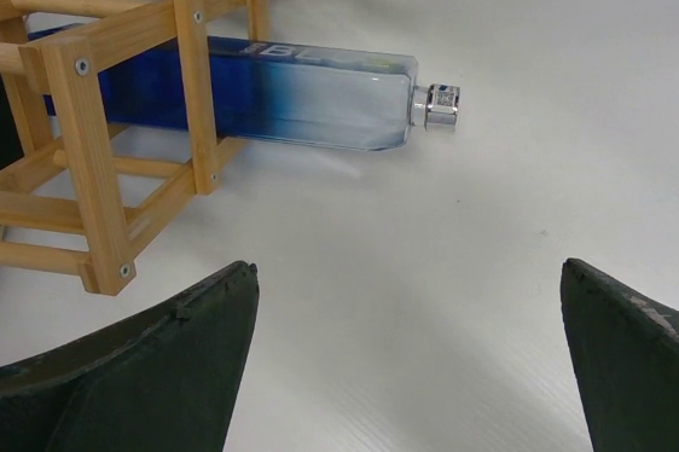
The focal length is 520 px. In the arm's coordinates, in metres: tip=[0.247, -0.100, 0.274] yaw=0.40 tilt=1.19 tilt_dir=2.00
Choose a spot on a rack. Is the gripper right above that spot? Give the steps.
Rack: pixel (51, 67)
Going straight down, the gripper lands at: (436, 332)
Offset right in the picture ≈ -0.148 m
Offset up in the picture ≈ 0.092 m
Picture right, in the arm's axes = (cos(yaw), sin(yaw)) = (cos(0.40), sin(0.40)) = (0.921, 0.389)
Picture up, in the arm's axes = (-sin(yaw), cos(yaw)) = (-0.389, 0.921)
Move = offset right × picture right + offset up × picture up = -0.148 × (0.921, 0.389) + 0.092 × (-0.389, 0.921) = (-0.172, 0.027) m
Goal = tip + move = (0.247, -0.100) + (-0.172, 0.027) = (0.075, -0.073) m
Distance to move = √((-0.172)² + 0.027²) = 0.174 m
Lined up (within 0.02 m)? 0.174 ≥ 0.02, so no
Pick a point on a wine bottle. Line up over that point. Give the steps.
Wine bottle: pixel (303, 94)
Going straight down, the gripper lands at: (436, 332)
Offset right in the picture ≈ -0.085 m
Offset up in the picture ≈ 0.155 m
Picture right, in the arm's axes = (cos(yaw), sin(yaw)) = (cos(0.40), sin(0.40)) = (0.921, 0.389)
Picture up, in the arm's axes = (-sin(yaw), cos(yaw)) = (-0.389, 0.921)
Move = offset right × picture right + offset up × picture up = -0.085 × (0.921, 0.389) + 0.155 × (-0.389, 0.921) = (-0.139, 0.110) m
Goal = tip + move = (0.247, -0.100) + (-0.139, 0.110) = (0.108, 0.010) m
Distance to move = √((-0.139)² + 0.110²) = 0.177 m
Lined up before moving (within 0.02 m)? 0.177 ≥ 0.02, so no
